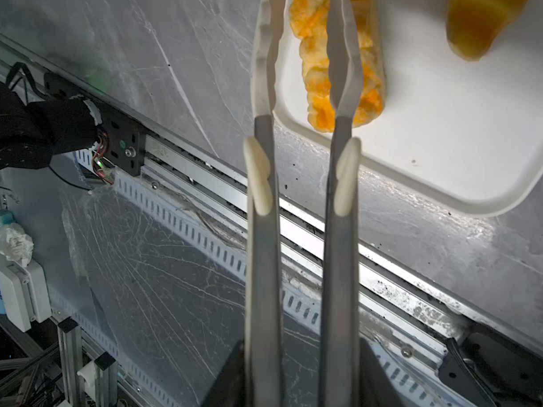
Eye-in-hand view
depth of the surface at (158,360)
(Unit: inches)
Roughly 22.7 inches from the viewpoint.
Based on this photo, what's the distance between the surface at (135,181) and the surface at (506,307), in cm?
44.6 centimeters or so.
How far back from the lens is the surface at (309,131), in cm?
Somewhere near 27.2 centimeters.
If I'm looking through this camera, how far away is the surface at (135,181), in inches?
Its depth is about 17.2 inches.
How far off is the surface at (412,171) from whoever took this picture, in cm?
It's roughly 23.7 centimeters from the lens.
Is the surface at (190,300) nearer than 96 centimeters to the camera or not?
Yes.
